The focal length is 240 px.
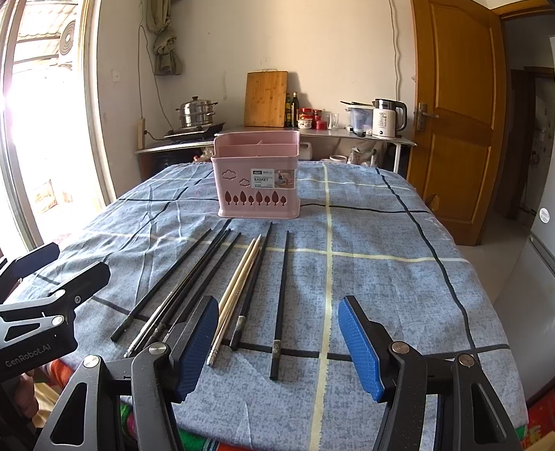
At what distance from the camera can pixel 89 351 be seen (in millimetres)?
170

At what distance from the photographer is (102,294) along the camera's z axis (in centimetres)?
24.6

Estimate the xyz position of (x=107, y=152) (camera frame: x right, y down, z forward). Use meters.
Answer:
(-1.098, -0.495, 1.223)

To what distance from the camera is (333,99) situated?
156.1 cm

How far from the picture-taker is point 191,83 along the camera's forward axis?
5.393 feet

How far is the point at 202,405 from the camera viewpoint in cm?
14.2

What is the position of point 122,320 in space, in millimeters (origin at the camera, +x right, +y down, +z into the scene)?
(-177, 106, 218)

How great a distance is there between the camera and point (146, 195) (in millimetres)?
551

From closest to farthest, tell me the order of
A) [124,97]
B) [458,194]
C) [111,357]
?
[111,357] < [124,97] < [458,194]

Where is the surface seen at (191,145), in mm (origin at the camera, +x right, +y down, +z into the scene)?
(-538, -512, 1395)

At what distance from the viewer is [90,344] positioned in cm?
17.8

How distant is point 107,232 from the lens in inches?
15.51

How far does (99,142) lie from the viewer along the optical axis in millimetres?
1173

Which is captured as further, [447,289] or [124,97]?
[124,97]

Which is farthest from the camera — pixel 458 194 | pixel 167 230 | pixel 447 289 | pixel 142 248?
pixel 458 194

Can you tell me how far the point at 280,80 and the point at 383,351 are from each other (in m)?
1.816

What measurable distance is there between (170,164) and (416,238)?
170.1 centimetres

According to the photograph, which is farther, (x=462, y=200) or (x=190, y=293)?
(x=462, y=200)

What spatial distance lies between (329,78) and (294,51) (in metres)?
0.330

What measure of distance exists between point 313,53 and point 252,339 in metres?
1.853

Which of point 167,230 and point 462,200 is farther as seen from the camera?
point 462,200

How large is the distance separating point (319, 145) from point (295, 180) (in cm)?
144.8

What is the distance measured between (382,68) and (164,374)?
6.410 feet
